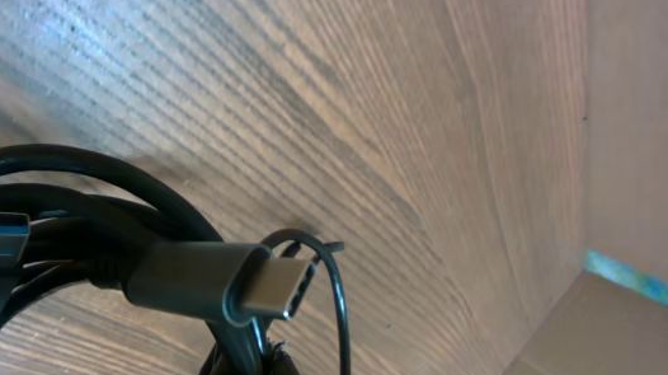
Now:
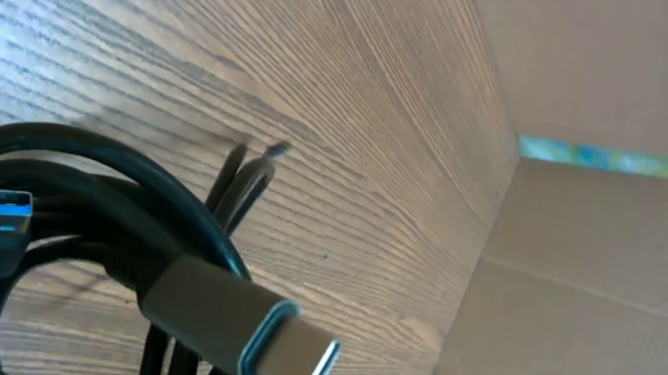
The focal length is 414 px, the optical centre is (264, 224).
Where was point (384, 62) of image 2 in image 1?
[493, 165]
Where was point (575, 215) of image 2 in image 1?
[628, 345]
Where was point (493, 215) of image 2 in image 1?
[541, 319]
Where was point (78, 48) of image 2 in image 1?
[270, 118]
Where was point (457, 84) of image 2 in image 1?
[548, 194]
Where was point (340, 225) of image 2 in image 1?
[410, 301]
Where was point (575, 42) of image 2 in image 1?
out of view
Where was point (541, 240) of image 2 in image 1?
[585, 359]
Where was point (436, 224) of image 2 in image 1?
[489, 317]
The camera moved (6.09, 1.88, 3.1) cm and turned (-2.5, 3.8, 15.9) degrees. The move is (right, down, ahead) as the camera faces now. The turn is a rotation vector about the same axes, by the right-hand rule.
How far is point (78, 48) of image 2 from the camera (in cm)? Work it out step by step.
Match in image 1: (270, 118)
Lens distortion: small
Without the rotation = (270, 118) rotated by (2.5, -3.8, -15.9) degrees = (210, 105)
Parallax in x = 210 - 78 = 132 px
Pixels from centre = 210 - 264 = -54 px
Depth = (focal length * move right - pixels from centre * move ahead) / parallax = (414 * 6.09 - (-54) * 3.1) / 132 = (2521.26 - (-167.4)) / 132 = 2688.66 / 132 = 20.4 cm
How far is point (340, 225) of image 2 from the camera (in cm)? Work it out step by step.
Match in image 1: (410, 301)
Lens distortion: small
Without the rotation = (410, 301) rotated by (2.5, -3.8, -15.9) degrees = (392, 243)
Parallax in x = 392 - 340 = 52 px
Pixels from centre = 392 - 264 = 128 px
Depth = (focal length * move right - pixels from centre * move ahead) / parallax = (414 * 6.09 - 128 * 3.1) / 52 = (2521.26 - 396.8) / 52 = 2124.46 / 52 = 40.9 cm
